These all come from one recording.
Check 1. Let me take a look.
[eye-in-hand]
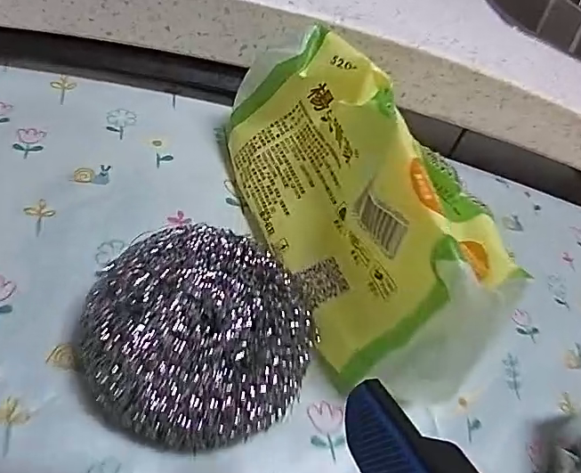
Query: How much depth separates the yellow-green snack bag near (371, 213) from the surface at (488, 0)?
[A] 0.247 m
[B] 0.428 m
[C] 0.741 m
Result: A
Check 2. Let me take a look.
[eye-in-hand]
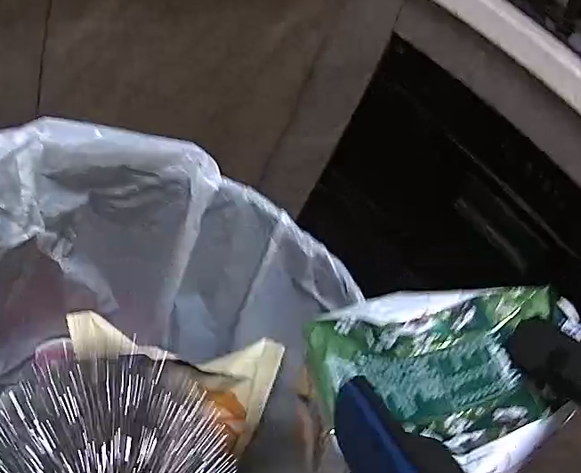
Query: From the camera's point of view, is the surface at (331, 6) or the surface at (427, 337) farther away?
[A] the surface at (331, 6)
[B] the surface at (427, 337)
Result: A
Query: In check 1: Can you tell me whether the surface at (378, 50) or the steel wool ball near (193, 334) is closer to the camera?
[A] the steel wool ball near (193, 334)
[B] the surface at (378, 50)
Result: A
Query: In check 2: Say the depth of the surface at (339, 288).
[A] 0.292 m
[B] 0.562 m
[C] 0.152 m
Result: A
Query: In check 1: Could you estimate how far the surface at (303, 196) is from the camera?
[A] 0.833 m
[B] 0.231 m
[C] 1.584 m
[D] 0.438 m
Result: B
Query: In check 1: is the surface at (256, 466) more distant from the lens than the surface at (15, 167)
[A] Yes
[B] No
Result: B
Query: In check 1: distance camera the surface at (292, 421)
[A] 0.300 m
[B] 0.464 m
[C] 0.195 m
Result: C
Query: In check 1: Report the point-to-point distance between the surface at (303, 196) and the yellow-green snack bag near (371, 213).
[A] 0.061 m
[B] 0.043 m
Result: B
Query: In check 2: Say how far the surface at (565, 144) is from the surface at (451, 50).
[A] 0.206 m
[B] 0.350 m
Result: A
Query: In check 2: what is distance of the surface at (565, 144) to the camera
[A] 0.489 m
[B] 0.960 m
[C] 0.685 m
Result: C
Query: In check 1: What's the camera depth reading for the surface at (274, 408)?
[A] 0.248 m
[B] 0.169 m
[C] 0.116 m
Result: B
